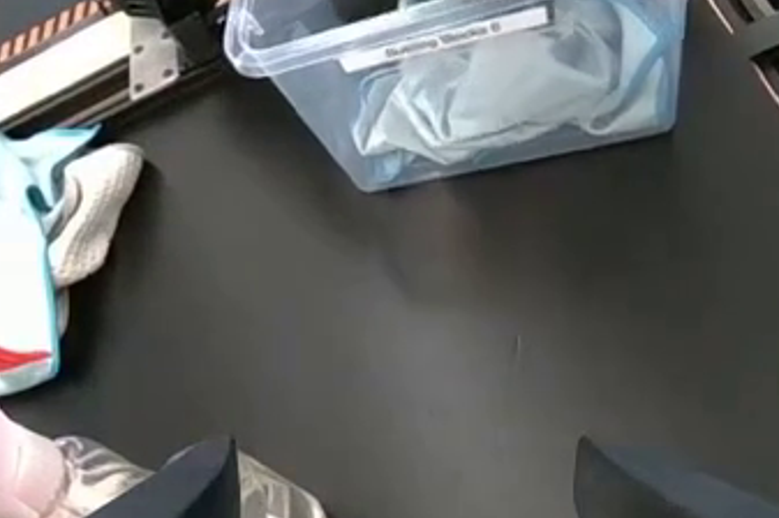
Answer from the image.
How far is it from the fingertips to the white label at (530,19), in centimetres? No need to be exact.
About 33 cm.
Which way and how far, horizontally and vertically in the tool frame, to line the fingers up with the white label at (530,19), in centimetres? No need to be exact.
8 cm to the right, then 8 cm up.
